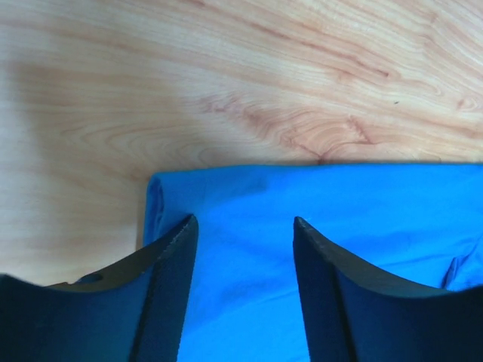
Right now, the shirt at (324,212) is 77 millimetres from the gripper tips.
